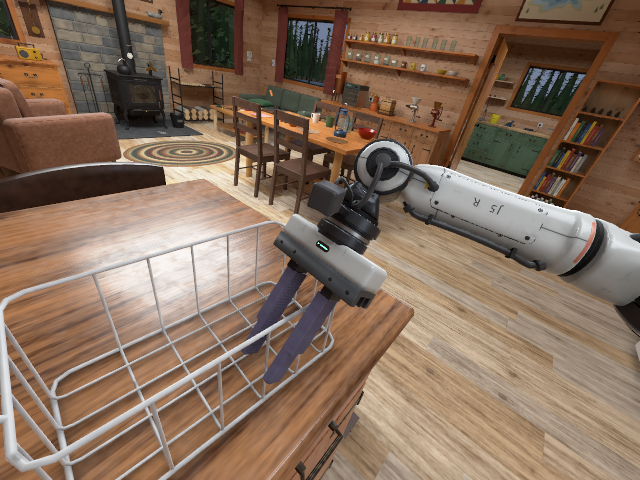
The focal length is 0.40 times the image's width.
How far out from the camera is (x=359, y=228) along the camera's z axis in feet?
0.95

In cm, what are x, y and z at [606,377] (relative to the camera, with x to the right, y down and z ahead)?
(177.2, 85.1, 169.2)

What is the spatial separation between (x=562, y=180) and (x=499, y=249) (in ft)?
14.21

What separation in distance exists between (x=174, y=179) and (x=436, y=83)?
3987mm

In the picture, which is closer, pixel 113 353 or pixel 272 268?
pixel 113 353

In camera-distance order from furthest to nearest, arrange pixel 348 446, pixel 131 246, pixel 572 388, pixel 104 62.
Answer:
pixel 104 62
pixel 572 388
pixel 348 446
pixel 131 246

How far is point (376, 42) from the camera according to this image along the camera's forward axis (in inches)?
179.23

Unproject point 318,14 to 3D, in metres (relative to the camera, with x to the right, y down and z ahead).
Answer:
(-0.028, -4.158, 5.042)

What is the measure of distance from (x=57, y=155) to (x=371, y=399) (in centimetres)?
320.3

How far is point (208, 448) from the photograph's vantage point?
0.33 metres

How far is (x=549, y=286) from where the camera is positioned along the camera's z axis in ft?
8.09

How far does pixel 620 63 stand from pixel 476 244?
2.57 metres

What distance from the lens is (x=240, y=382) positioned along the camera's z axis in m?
0.41

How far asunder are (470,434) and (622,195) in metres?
3.87

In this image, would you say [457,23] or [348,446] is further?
[457,23]

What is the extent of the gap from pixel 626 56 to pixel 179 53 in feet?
21.08

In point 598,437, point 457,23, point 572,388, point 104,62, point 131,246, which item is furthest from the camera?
point 104,62

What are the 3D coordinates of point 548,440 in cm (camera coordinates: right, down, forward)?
(109.6, 96.2, 131.1)

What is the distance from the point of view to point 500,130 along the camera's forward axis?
19.415 ft

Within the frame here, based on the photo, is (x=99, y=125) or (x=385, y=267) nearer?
(x=385, y=267)

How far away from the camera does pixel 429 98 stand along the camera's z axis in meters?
4.31

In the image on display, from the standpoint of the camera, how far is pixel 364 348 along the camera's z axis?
49.2 cm

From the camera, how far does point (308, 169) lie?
2728mm
